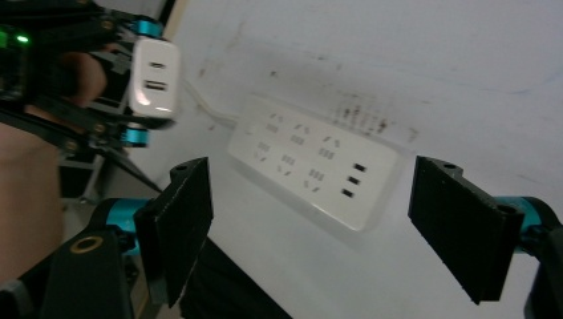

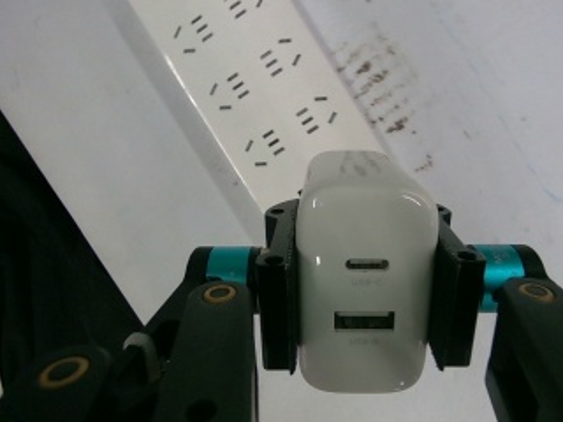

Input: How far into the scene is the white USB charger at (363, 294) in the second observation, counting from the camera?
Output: The distance from the camera to the white USB charger at (363, 294) in the second observation is 85 mm.
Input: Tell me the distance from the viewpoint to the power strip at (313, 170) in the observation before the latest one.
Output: The range from the camera to the power strip at (313, 170) in the observation before the latest one is 311 mm.
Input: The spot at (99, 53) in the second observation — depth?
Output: The spot at (99, 53) in the second observation appears at a camera distance of 281 mm.
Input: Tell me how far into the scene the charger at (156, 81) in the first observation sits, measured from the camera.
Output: From the lens, the charger at (156, 81) in the first observation is about 182 mm away.
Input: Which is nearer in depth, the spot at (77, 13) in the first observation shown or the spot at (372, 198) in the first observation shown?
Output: In the depth comparison of the spot at (77, 13) in the first observation shown and the spot at (372, 198) in the first observation shown, the closer one is the spot at (77, 13) in the first observation shown.
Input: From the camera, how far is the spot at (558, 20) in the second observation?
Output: The distance between the camera and the spot at (558, 20) in the second observation comes out to 232 mm.
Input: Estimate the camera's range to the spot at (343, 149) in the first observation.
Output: The scene depth at the spot at (343, 149) in the first observation is 295 mm.
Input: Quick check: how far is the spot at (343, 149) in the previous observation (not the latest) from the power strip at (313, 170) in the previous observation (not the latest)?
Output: Taking depth into account, the spot at (343, 149) in the previous observation (not the latest) and the power strip at (313, 170) in the previous observation (not the latest) are 39 mm apart.
